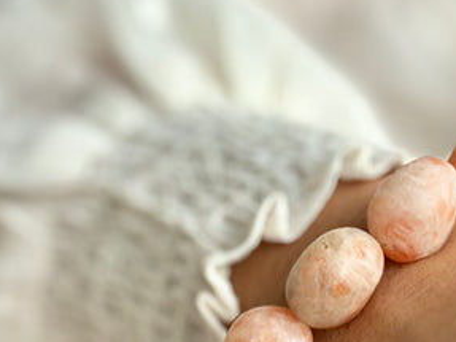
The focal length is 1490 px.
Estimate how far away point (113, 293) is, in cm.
27.9
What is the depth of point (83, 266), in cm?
28.5
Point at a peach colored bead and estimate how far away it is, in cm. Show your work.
Location: (415, 209)
Edges: (386, 256), (444, 161)
Span in the image = √((444 - 386)² + (256 - 161)²) = 111 px
True span ≈ 1.6 cm
Distance from the camera = focal length × true span / span in the image = 1490 × 1.6 / 111 = 21.5 cm
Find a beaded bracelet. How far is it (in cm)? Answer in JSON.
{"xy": [343, 298], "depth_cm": 21.6}
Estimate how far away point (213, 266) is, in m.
0.248
